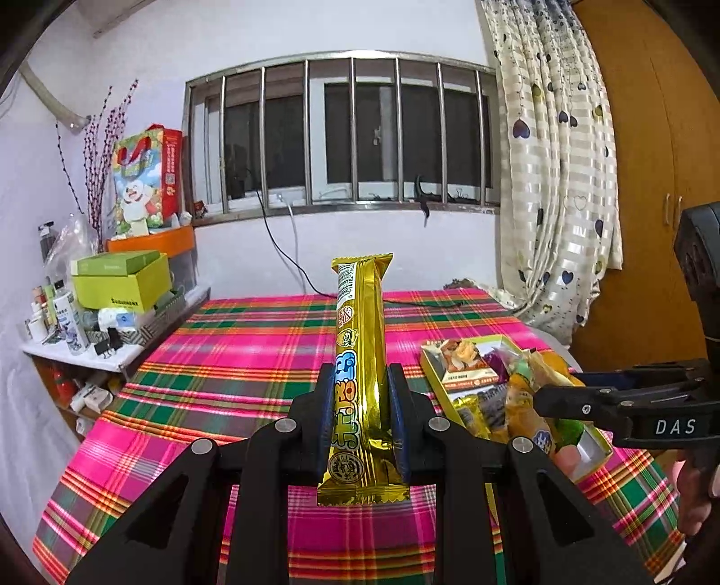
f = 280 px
**Where along the depth axis is point <550, 427>, counting from the camera?**
Close to 18.6 centimeters.

**Of point <241, 346> and point <241, 393>, which lies nearer to the camera?**
Point <241, 393>, it seems.

**How far away does point <381, 428> sit from the point where this was shot?**
I'd say 9.8 centimeters.

**Point <201, 280> is how far from the camera?**
It's roughly 84.9 centimeters from the lens.

**Could you estimate how far point <308, 321> is from the camera?**
About 56.4 centimeters.

**From the camera, how far is point <394, 236>?**
83.0 centimeters, roughly.

